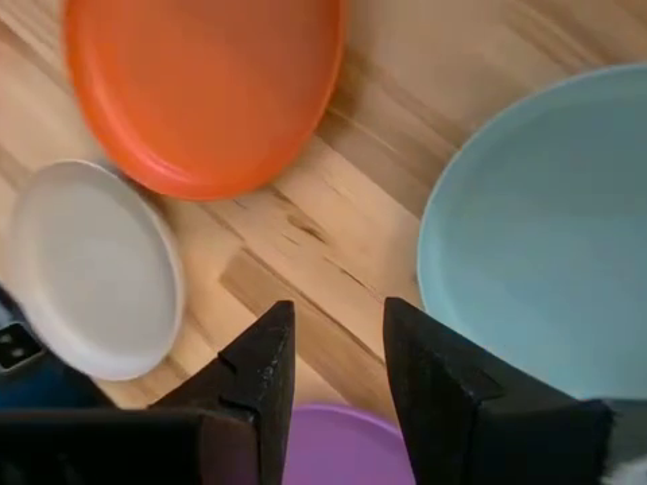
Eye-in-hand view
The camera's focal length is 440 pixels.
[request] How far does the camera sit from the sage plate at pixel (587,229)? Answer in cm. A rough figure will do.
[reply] 24cm
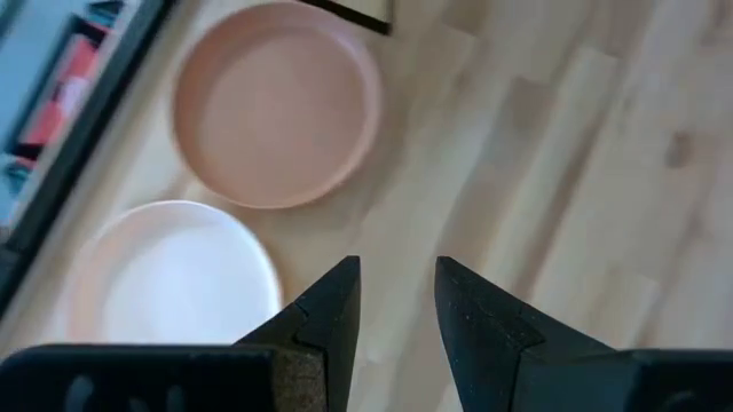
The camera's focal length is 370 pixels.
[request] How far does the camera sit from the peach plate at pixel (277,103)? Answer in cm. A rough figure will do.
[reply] 34cm
